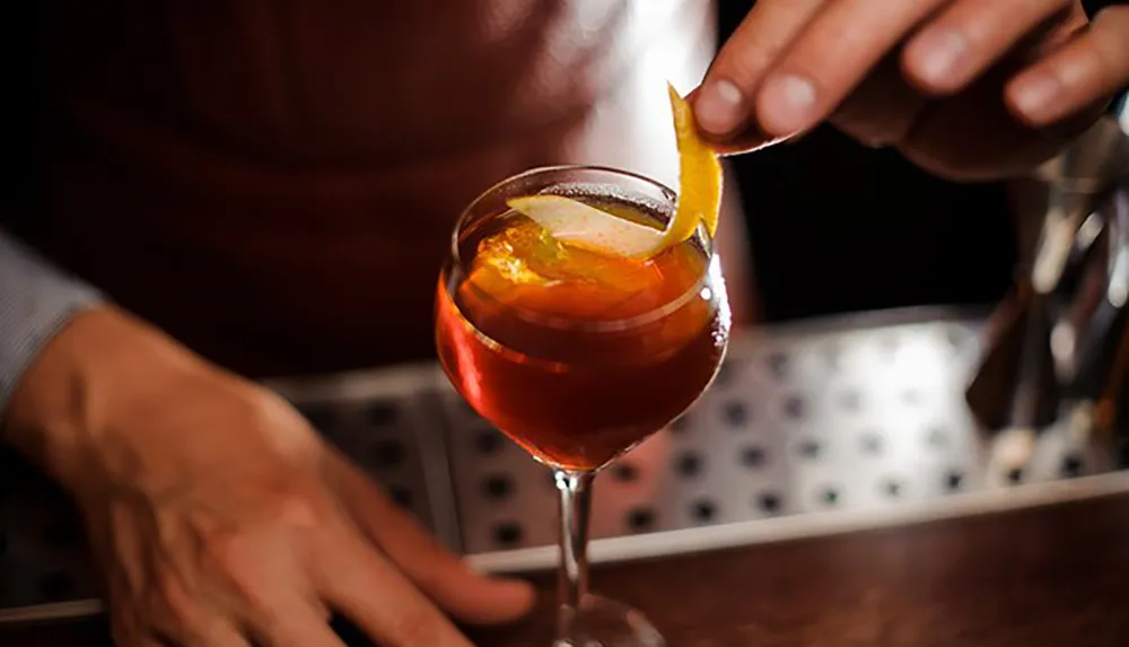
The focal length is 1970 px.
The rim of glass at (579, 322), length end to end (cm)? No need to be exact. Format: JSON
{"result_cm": 7}
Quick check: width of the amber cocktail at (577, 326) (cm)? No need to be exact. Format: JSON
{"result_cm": 9}
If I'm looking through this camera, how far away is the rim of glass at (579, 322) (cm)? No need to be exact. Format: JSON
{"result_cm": 57}
